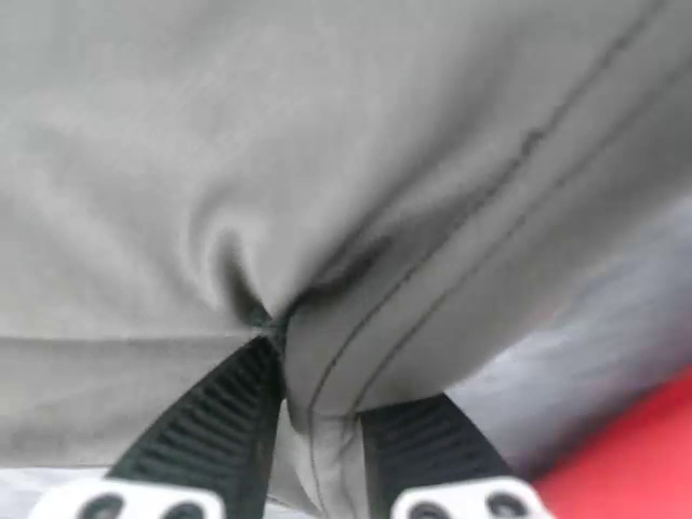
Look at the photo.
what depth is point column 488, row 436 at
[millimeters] 145 millimeters from the camera.
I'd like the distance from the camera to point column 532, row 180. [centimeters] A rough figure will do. Somewhere near 10 centimeters.
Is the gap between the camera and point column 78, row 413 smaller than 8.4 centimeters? no
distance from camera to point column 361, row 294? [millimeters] The camera is 111 millimeters from point column 361, row 294.
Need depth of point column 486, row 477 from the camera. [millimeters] The camera is 82 millimeters from point column 486, row 477.
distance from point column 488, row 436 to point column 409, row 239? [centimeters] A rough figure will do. About 7 centimeters, straight-line.
